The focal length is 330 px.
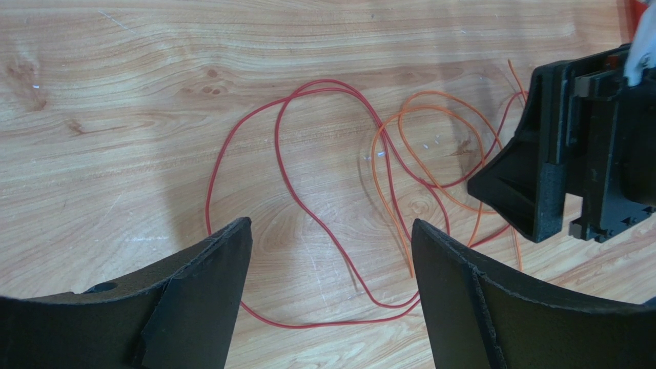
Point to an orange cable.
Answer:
(374,166)

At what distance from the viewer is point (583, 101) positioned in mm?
163

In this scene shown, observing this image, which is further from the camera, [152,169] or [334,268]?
[334,268]

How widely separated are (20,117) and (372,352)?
253mm

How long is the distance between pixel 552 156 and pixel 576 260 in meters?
0.205

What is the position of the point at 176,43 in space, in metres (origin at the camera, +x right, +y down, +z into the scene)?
(-0.092, -0.085, 0.195)

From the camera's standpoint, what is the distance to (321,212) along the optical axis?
22.5cm

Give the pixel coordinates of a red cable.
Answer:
(286, 176)

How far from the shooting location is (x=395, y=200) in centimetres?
24.5

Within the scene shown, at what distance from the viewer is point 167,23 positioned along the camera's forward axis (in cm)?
19.3

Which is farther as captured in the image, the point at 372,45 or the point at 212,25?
the point at 372,45

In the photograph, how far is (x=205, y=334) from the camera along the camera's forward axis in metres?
0.095

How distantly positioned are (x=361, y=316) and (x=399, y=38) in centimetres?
20.6

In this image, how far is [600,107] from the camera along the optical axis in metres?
0.154

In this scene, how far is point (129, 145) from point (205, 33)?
3.18 inches

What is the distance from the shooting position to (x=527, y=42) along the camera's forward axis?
29.8 centimetres

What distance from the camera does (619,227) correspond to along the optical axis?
0.179 metres

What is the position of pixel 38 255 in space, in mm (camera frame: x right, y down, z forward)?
(-152, 35, 170)

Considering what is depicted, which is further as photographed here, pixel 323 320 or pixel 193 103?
pixel 323 320
